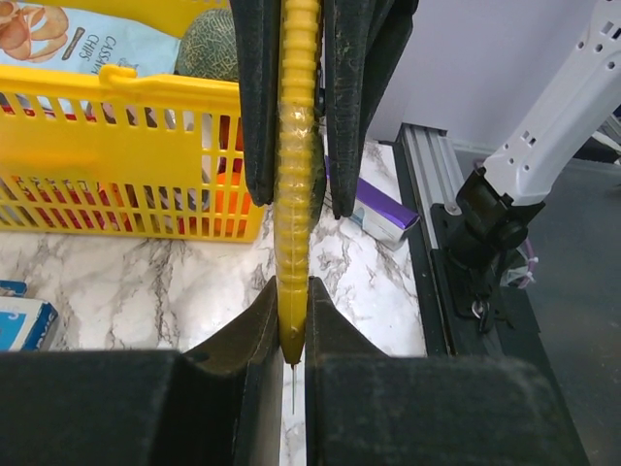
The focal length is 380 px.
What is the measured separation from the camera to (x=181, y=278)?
455 mm

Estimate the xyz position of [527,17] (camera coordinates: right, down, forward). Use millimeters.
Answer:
(331, -339, 581)

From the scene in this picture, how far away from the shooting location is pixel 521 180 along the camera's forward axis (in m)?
0.396

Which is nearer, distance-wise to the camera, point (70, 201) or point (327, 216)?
point (70, 201)

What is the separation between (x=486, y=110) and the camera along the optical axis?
0.708m

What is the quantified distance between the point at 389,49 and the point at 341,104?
0.164 feet

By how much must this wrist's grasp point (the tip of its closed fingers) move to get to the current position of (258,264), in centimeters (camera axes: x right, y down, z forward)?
(-6.3, 1.6, 33.7)

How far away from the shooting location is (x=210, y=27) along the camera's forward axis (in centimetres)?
45.2

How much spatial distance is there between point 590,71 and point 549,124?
2.06 inches

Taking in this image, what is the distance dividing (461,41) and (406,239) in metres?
0.342

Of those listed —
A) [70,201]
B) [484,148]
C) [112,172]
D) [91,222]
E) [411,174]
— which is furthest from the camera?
[484,148]

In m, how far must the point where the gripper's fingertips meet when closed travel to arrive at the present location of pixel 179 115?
0.227

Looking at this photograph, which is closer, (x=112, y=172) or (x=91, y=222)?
(x=112, y=172)

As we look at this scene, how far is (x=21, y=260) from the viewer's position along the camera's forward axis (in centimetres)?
43.3

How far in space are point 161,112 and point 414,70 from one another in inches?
19.34

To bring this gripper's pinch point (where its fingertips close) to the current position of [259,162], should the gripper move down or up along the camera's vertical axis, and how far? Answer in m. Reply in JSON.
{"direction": "up", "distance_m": 0.037}

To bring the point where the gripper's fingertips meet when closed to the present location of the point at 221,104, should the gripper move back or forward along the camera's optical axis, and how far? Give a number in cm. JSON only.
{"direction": "forward", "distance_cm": 15.5}

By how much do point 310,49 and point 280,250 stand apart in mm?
49

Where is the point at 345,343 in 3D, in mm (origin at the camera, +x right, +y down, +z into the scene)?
(7, 23, 84)

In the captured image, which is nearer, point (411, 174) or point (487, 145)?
point (411, 174)

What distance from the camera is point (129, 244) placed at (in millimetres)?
471

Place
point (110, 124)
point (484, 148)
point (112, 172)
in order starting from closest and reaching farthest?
point (110, 124)
point (112, 172)
point (484, 148)

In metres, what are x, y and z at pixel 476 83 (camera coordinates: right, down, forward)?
(0.290, -0.272, 0.667)

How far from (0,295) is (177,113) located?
26.7cm

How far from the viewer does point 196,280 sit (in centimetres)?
45.6

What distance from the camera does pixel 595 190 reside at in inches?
28.24

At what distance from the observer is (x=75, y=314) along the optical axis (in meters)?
0.404
